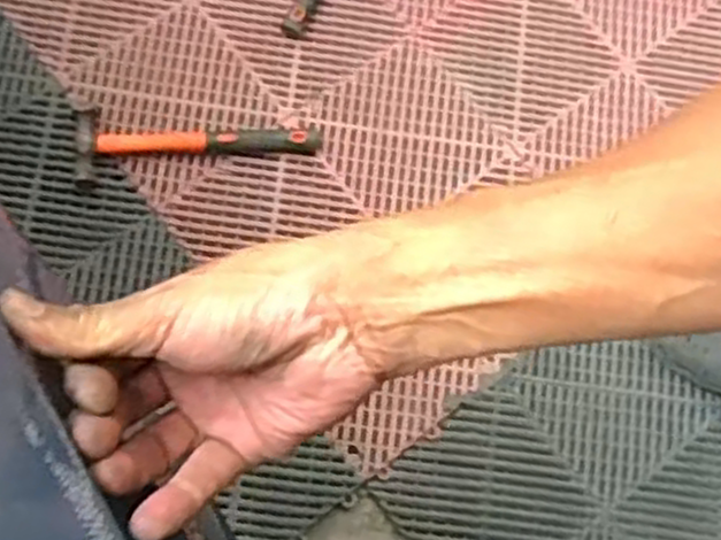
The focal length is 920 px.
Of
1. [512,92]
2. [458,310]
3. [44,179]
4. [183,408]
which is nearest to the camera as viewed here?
[458,310]

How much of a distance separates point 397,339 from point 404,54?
0.894m

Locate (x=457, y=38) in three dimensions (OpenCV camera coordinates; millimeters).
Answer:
(124, -299, 1196)

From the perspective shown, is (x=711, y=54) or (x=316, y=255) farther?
(x=711, y=54)

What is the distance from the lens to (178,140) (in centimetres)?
109.4

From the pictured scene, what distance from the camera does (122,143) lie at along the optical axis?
1090 mm

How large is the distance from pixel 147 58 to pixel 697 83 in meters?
0.711

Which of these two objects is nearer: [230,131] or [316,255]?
[316,255]

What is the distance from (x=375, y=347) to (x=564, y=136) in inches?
35.19

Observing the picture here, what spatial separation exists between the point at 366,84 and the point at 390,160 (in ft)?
0.357

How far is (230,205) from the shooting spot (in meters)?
1.117

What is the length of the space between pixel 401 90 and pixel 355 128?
0.272ft

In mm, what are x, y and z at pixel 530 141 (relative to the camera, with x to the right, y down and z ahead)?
(213, -161, 1166)

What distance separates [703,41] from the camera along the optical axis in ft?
4.018

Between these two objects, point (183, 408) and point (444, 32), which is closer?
point (183, 408)

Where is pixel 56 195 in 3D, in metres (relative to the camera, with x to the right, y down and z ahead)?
(-0.359, -0.088, 1.071)

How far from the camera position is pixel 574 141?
3.844 feet

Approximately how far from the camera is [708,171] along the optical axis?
0.982 ft

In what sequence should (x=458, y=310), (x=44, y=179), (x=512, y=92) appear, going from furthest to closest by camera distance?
(x=512, y=92), (x=44, y=179), (x=458, y=310)

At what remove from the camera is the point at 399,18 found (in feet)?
3.908

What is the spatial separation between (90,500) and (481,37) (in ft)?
3.282

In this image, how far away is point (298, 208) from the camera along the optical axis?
1132 mm

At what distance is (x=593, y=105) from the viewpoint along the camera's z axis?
3.900 feet
